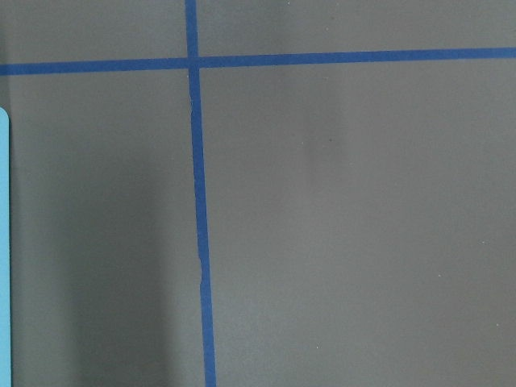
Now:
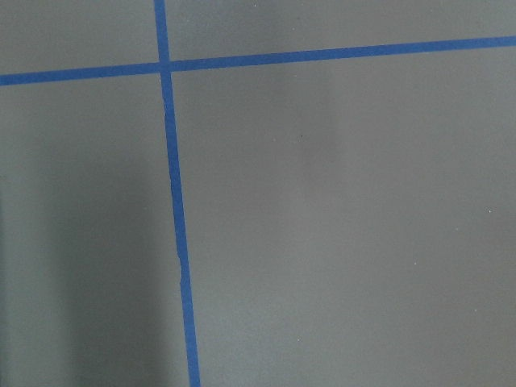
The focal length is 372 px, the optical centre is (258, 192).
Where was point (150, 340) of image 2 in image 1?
[167, 342]
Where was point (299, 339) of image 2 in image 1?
[318, 346]
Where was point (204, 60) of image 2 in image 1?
[234, 58]
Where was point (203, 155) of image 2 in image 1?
[229, 155]
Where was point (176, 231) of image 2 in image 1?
[197, 232]
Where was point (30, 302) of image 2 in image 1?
[46, 298]
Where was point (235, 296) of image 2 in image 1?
[254, 300]
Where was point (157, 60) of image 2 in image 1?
[186, 56]
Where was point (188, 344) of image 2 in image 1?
[205, 348]
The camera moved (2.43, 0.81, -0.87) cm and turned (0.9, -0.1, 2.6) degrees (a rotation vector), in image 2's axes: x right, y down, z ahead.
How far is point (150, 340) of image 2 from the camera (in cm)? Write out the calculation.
In image 1: (167, 342)
Lens distortion: small
With the camera's turn undone = (167, 342) rotated by (-0.9, 0.1, -2.6) degrees = (174, 353)
Shift in x = 174 − 150 = 24 px
Pixels from centre = 174 − 258 = -84 px
Depth = (focal length × move right − pixels from centre × move ahead) / shift = (372 × 2.43 − (-84) × (-0.87)) / 24 = (903.96 − 73.08) / 24 = 830.88 / 24 = 34.6 cm
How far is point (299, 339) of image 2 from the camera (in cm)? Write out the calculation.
In image 1: (318, 346)
Lens distortion: small
With the camera's turn undone = (318, 346) rotated by (-0.9, 0.1, -2.6) degrees = (326, 350)
Shift in x = 326 − 299 = 27 px
Pixels from centre = 326 − 258 = 68 px
Depth = (focal length × move right − pixels from centre × move ahead) / shift = (372 × 2.43 − 68 × (-0.87)) / 27 = (903.96 − (-59.16)) / 27 = 963.12 / 27 = 35.7 cm
